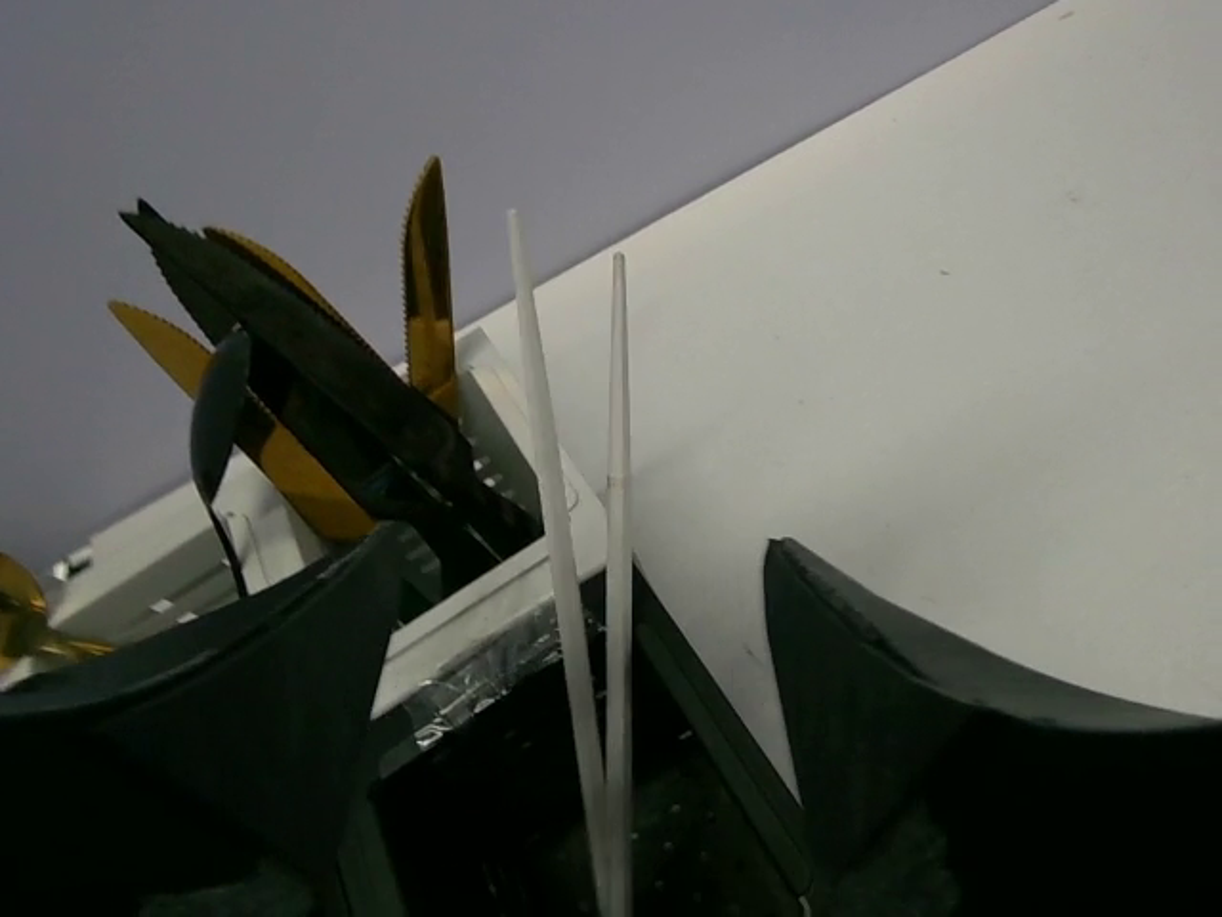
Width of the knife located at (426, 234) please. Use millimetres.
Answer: 14
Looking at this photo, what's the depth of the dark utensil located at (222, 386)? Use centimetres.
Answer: 20.5
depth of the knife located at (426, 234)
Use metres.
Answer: 0.222
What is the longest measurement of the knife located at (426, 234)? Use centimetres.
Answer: 6.9
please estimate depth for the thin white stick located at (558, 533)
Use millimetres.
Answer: 207
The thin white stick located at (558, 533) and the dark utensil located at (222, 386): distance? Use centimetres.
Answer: 10.1
